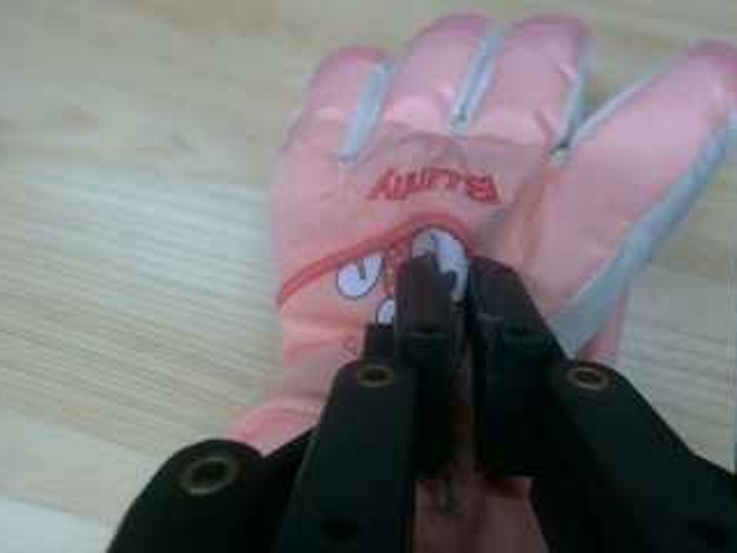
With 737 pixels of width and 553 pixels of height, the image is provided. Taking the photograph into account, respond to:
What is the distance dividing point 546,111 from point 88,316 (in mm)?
146

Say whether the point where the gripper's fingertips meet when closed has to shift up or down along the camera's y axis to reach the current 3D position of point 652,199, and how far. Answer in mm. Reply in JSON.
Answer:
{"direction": "up", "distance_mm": 25}

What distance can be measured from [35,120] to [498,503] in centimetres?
19.1

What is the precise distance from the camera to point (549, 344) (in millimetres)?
75

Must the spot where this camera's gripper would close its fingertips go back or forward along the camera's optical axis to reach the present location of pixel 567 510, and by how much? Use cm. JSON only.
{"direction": "back", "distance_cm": 4.4}

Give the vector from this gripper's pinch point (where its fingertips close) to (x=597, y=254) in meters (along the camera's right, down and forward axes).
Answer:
(0.038, -0.012, 0.004)

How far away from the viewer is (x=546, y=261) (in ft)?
0.382

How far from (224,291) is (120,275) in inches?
1.28

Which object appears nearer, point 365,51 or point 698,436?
point 698,436

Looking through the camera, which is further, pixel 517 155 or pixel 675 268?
pixel 675 268

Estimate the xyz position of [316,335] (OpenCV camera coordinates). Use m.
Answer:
(-0.012, 0.014, 0.116)

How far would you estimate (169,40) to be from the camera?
193mm

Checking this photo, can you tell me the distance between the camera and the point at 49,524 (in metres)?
0.133

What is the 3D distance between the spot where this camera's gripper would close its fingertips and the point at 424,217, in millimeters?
21

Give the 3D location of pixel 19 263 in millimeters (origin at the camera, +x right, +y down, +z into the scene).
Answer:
(-106, -4, 160)

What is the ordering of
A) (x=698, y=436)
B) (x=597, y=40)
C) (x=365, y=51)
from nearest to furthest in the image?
(x=698, y=436)
(x=365, y=51)
(x=597, y=40)

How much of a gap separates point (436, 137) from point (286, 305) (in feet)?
0.207

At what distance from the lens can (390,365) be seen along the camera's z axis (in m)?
0.075

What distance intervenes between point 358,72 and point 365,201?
5.8 centimetres

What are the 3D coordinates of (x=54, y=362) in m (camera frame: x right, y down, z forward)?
(-0.089, 0.025, 0.148)

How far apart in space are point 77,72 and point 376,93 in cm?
11.3

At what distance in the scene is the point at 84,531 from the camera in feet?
0.433

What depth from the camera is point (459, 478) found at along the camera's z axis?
0.086 metres

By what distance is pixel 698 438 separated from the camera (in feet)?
0.446

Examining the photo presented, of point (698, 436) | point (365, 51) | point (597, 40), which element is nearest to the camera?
point (698, 436)

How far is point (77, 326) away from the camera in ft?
0.500
